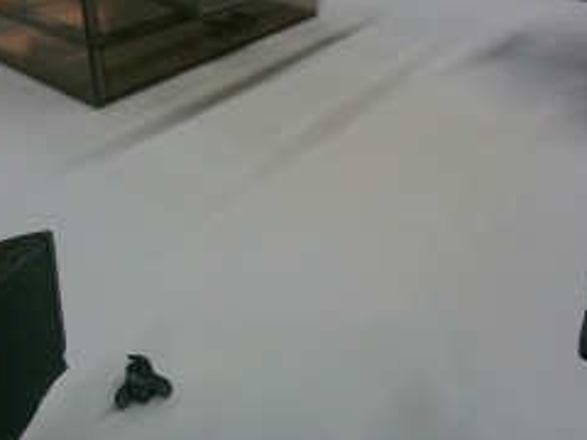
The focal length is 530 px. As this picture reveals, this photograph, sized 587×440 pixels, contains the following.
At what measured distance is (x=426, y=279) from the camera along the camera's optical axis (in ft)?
0.70

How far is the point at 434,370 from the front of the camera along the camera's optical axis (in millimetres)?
178

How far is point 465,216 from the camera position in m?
0.25

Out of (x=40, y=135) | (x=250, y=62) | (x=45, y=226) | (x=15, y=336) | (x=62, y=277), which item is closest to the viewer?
(x=15, y=336)

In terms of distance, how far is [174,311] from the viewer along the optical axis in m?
0.19

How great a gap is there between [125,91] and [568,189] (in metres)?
0.25

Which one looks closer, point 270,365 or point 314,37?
point 270,365

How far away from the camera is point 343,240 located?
0.23 m

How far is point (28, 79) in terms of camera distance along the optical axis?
1.062 ft

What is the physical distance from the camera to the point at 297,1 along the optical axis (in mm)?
424

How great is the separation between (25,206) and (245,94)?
0.15 m

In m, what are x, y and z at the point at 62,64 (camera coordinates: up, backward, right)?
(0.089, -0.299, -0.132)

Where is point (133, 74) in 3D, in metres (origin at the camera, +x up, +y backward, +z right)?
(0.086, -0.312, -0.095)

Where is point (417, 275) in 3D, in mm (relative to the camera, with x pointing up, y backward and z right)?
(-22, -216, 49)

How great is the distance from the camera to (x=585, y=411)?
0.555 feet

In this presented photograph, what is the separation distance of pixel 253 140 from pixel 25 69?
15.6cm

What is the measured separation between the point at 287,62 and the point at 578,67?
0.22 m

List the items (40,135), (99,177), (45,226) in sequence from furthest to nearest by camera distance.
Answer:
(40,135) → (99,177) → (45,226)

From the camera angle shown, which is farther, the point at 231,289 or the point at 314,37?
the point at 314,37

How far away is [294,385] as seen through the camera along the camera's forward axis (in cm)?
16.9

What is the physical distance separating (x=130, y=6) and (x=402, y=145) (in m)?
0.17

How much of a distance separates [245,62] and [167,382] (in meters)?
0.26
